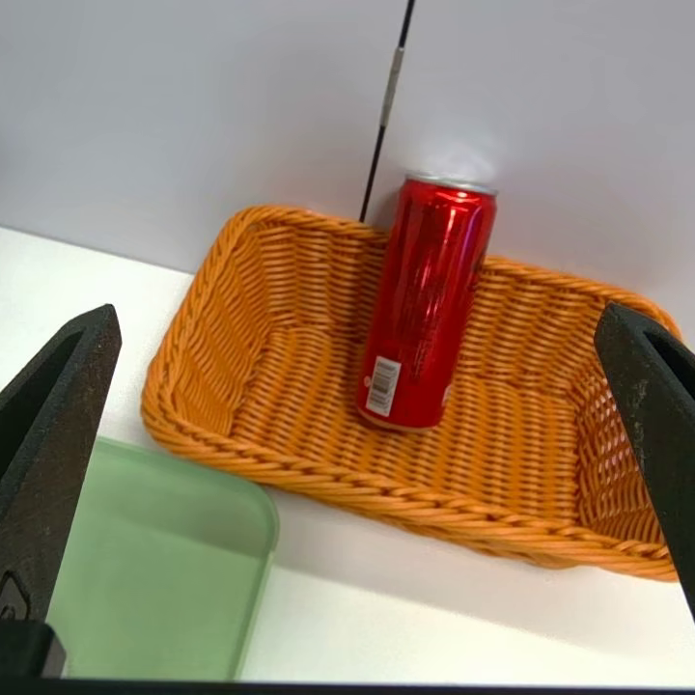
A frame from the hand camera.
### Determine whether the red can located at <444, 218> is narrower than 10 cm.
Yes.

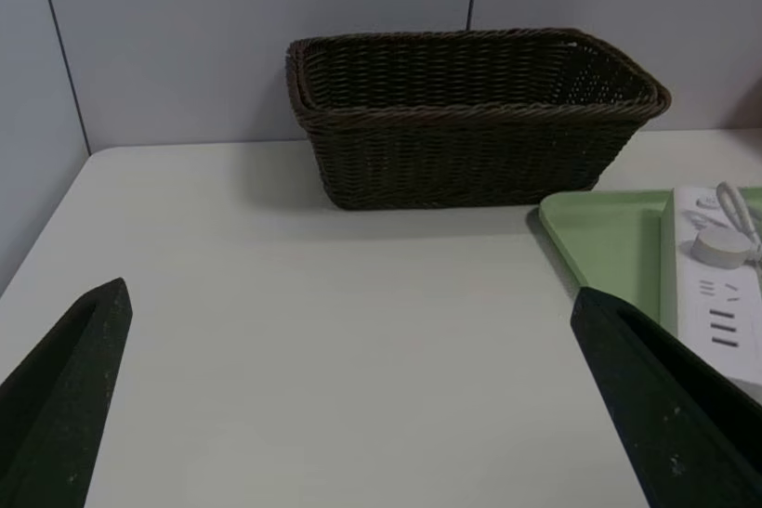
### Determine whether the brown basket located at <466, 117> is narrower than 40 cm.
Yes.

